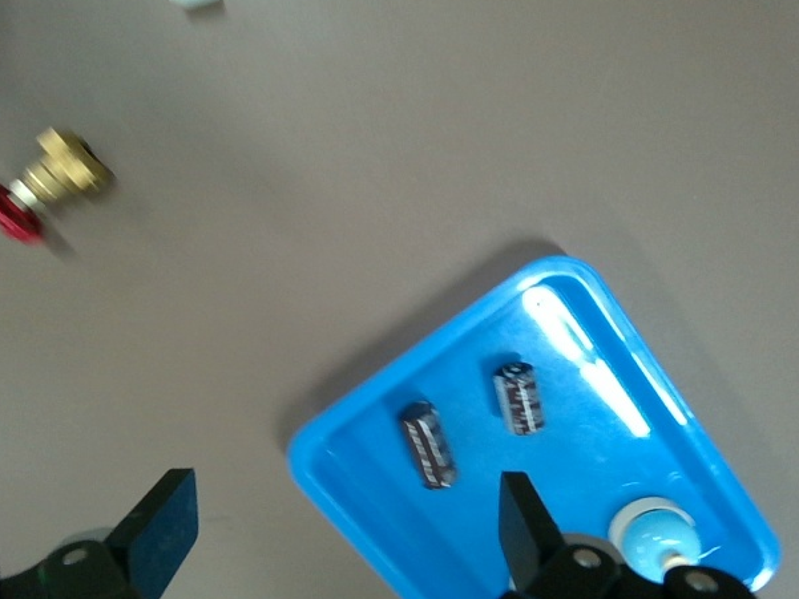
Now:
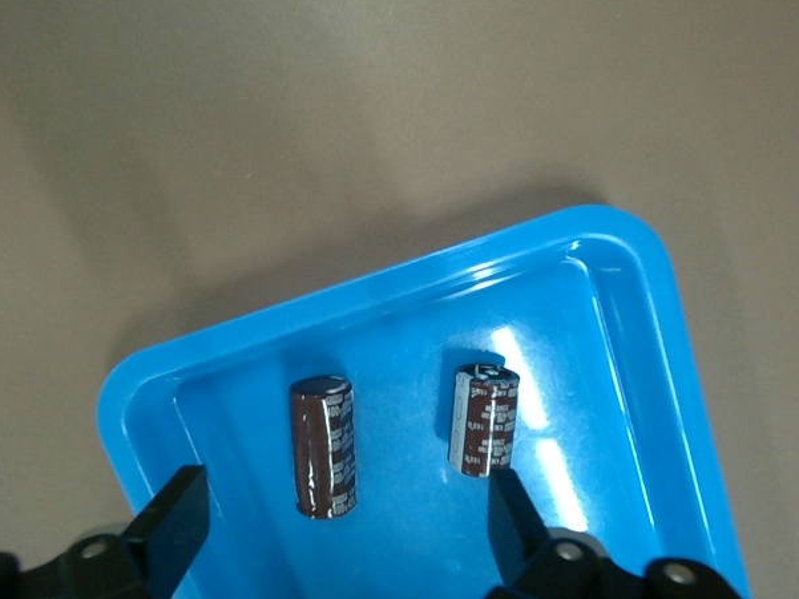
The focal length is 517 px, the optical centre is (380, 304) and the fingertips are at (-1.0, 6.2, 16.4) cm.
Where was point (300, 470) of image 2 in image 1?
[418, 464]
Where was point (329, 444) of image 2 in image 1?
[431, 444]
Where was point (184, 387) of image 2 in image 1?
[331, 438]
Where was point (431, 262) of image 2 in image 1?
[458, 323]
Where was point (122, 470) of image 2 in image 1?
[316, 500]
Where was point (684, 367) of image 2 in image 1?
[630, 335]
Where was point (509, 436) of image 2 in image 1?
[538, 405]
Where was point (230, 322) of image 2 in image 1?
[352, 395]
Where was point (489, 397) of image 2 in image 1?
[517, 387]
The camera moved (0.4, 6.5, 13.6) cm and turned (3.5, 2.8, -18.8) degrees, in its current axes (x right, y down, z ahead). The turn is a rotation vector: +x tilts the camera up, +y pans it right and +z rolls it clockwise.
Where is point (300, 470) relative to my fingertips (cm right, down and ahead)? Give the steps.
In image 1: (418, 464)
Lens distortion: small
Corrected for the turn = (418, 464) rotated by (-3.5, -2.8, 18.8) degrees = (334, 498)
Parallax in x = 334 - 300 = 34 px
Pixels from centre = 334 - 380 = -46 px
Depth = (focal length * move right - pixels from centre * move ahead) / parallax = (517 * 0.4 - (-46) * 13.6) / 34 = (206.8 - (-625.6)) / 34 = 832.4 / 34 = 24.5 cm
Right of the camera = (x - centre x) * depth / focal length = (300 - 380) * 24.5 / 517 = -3.8 cm
Down from the camera = (y - centre y) * depth / focal length = (470 - 304) * 24.5 / 517 = 7.9 cm
Offset = (right, down, depth) - fingertips = (-3.8, 7.9, 24.5) - (-1.0, 6.2, 16.4) = (-2.8, 1.7, 8.1) cm
Would the fingertips close on that exact spot? no
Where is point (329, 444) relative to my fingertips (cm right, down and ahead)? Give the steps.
In image 1: (431, 444)
Lens distortion: small
Corrected for the turn = (431, 444) rotated by (-3.5, -2.8, 18.8) degrees = (353, 483)
Parallax in y = 483 - 444 = 39 px
Pixels from centre = 483 - 304 = 179 px
Depth = (focal length * move down - pixels from centre * move ahead) / parallax = (517 * 6.5 - 179 * 13.6) / 39 = (3360.5 - 2434.4) / 39 = 926.1 / 39 = 23.7 cm
Right of the camera = (x - centre x) * depth / focal length = (329 - 380) * 23.7 / 517 = -2.3 cm
Down from the camera = (y - centre y) * depth / focal length = (444 - 304) * 23.7 / 517 = 6.4 cm
Offset = (right, down, depth) - fingertips = (-2.3, 6.4, 23.7) - (-1.0, 6.2, 16.4) = (-1.3, 0.2, 7.3) cm
Would the fingertips close on that exact spot? no
